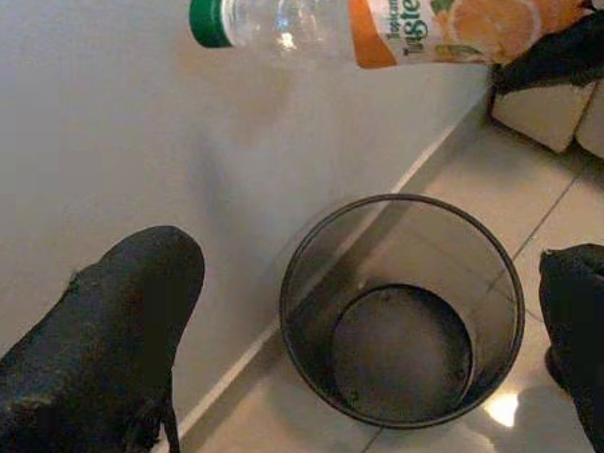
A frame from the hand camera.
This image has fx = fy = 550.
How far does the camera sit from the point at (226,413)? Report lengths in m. Looks like 0.759 metres.
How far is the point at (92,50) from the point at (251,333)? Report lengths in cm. Around 47.4 centimetres.
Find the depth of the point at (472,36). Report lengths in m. I'd estimate 0.207 metres.
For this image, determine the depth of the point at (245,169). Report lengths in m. I'd estimate 0.467 metres.
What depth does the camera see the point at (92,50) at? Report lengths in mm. I'd say 293 millimetres.
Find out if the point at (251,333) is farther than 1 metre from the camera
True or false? false
